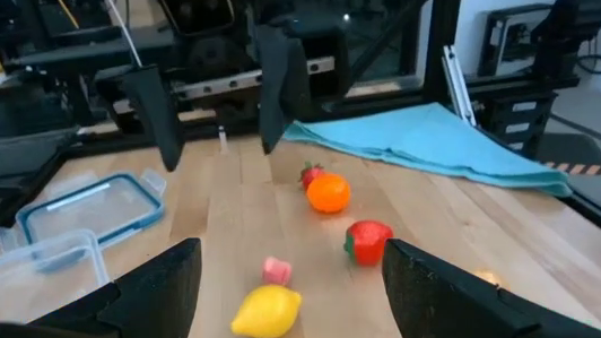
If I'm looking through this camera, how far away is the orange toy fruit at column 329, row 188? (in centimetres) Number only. 44.8
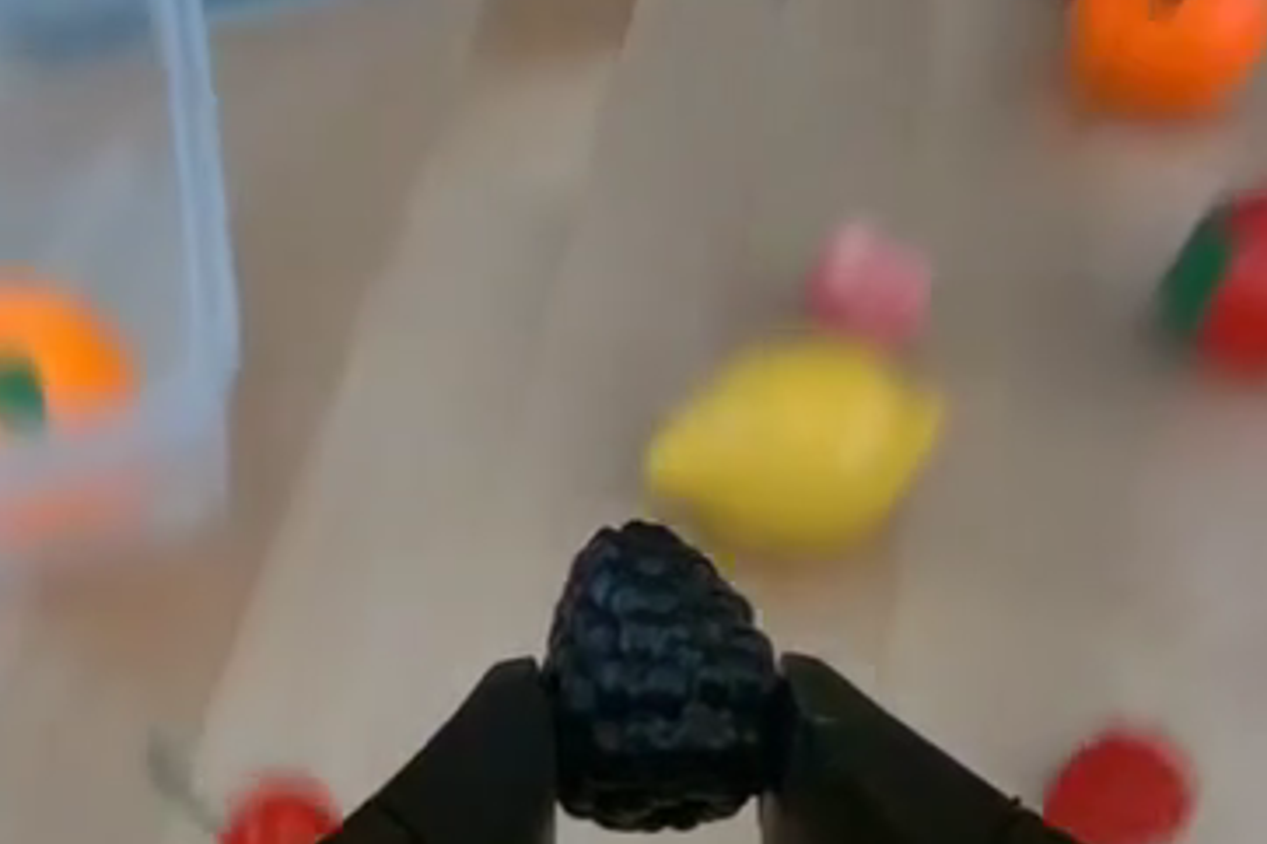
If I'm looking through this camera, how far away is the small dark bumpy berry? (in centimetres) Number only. 9.8
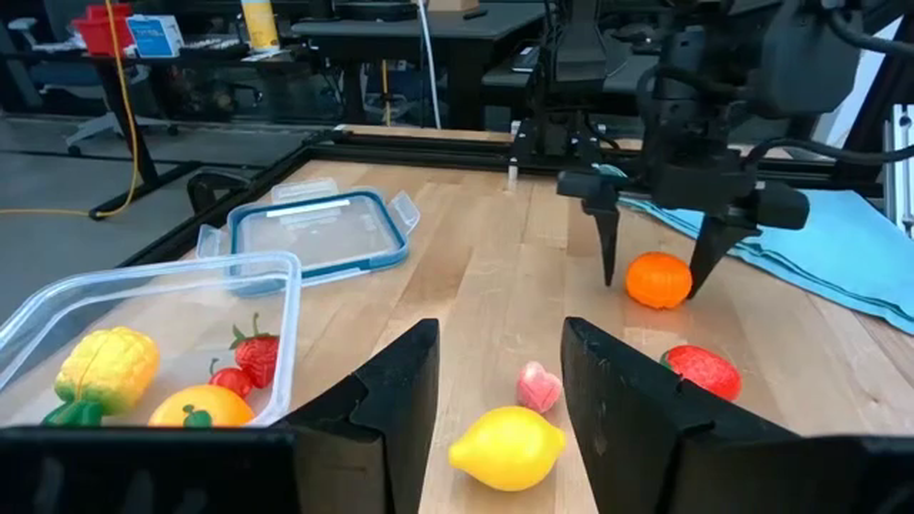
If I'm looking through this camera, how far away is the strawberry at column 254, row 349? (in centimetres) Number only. 31.2
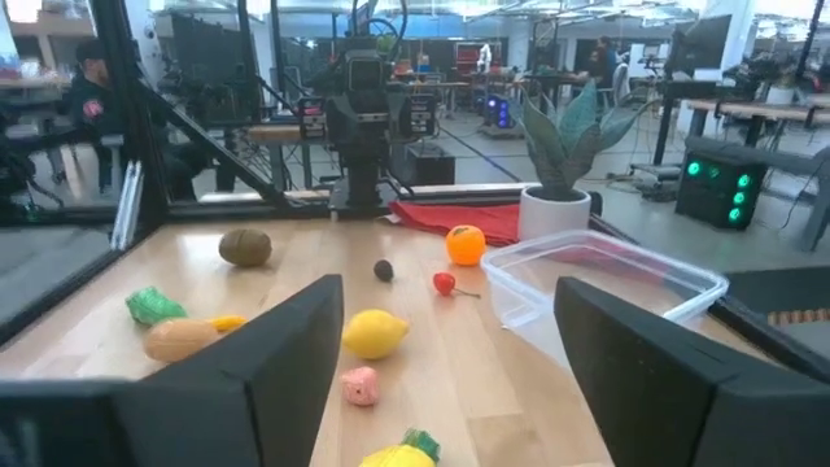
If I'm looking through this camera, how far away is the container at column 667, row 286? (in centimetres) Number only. 43.3
